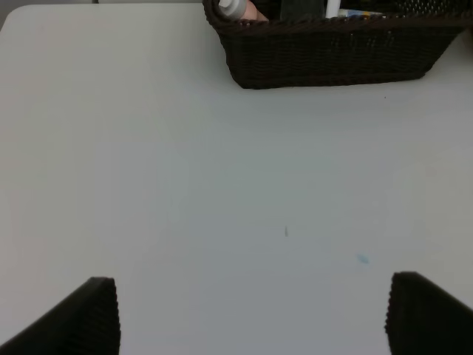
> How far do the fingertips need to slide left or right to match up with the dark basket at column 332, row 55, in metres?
right by 0.094m
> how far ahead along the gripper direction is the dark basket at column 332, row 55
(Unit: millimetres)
approximately 377mm
